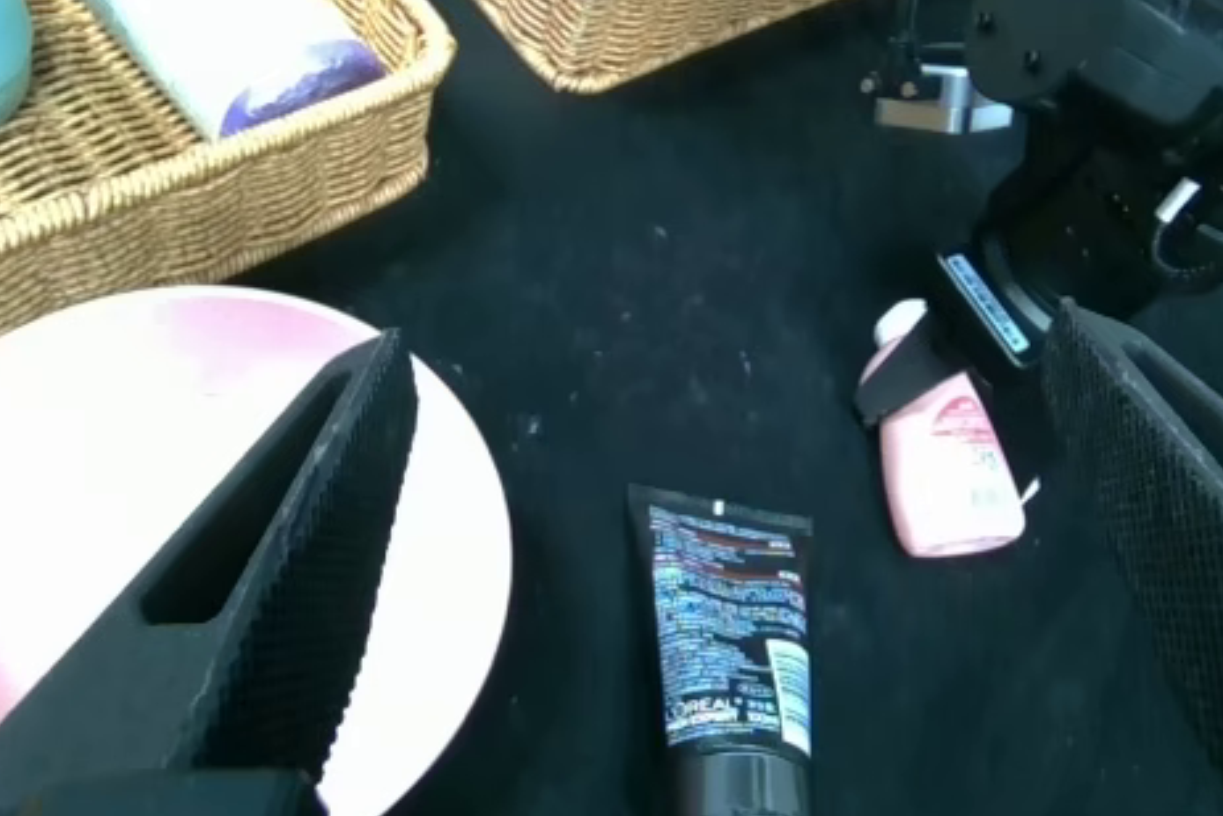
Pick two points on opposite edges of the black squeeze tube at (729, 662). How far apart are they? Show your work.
Physical size ≈ 5.0 cm
Opposite edges: (661, 662), (809, 662)
Apparent size = 809 − 661 = 148 px
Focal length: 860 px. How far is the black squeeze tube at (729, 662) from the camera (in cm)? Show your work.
Distance = focal length × physical size / apparent size = 860 × 5.0 / 148 = 29.1 cm
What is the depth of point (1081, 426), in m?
0.110
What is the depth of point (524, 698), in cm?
27.4
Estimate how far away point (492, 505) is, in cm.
23.4
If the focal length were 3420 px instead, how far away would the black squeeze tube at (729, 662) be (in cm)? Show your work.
Distance = focal length × physical size / apparent size = 3420 × 5.0 / 148 = 115.5 cm
